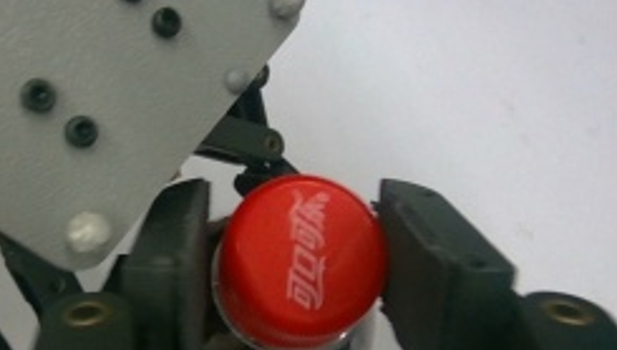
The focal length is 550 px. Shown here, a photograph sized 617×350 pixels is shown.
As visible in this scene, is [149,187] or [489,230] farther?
[489,230]

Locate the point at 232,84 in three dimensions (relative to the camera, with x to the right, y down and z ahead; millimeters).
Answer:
(-15, -18, 108)

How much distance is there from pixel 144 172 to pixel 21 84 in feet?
0.09

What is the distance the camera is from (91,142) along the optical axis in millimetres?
93

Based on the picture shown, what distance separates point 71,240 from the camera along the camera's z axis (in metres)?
0.09

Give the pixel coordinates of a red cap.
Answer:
[298,260]

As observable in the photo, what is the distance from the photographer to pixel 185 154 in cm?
10.4

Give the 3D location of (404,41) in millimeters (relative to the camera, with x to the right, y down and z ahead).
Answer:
(58, -82, 348)

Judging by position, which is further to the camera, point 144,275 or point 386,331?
point 386,331

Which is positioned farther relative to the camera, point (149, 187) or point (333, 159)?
point (333, 159)

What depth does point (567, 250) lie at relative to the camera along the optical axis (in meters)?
0.31

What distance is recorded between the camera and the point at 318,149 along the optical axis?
1.030 ft

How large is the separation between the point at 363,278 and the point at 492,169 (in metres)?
0.25

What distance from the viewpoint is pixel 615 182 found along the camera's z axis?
333 mm

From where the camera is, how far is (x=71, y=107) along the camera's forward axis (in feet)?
0.30

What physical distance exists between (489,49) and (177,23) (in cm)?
29.3

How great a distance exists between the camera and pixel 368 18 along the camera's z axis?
351mm

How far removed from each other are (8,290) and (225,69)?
0.22 m
